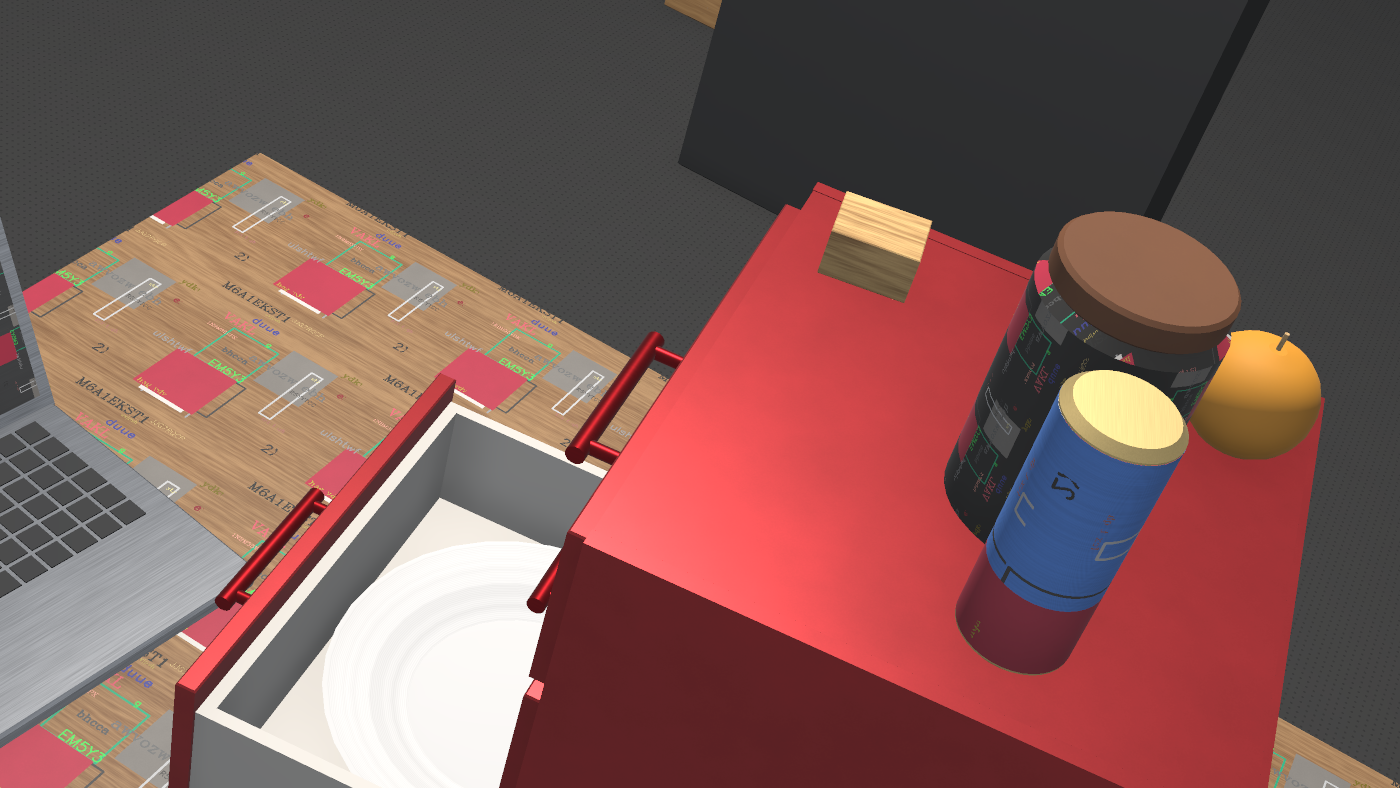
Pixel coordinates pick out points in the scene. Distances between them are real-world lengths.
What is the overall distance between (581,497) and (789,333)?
1.062 ft

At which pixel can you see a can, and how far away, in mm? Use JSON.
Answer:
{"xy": [1070, 520], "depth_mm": 698}

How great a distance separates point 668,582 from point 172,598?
482 mm

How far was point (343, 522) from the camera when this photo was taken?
106.9 centimetres

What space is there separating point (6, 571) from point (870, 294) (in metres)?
0.563

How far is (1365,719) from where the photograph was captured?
7.445 feet

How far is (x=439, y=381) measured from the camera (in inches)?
46.08

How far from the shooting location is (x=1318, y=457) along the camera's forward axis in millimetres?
2668

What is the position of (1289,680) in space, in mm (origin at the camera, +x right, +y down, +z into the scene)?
(758, 368, 2290)

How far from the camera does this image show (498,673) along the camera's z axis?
1122 millimetres

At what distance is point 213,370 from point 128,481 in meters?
0.139

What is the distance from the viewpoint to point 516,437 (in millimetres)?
1175

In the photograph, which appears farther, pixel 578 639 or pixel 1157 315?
pixel 578 639

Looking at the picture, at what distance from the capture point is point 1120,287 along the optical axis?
2.395 ft

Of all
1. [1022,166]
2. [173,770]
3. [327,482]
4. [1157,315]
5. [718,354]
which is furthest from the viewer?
[1022,166]

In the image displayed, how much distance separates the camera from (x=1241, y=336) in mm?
890

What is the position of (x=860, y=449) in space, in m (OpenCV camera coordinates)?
(0.076, 0.026, 0.845)

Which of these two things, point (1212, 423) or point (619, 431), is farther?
point (619, 431)
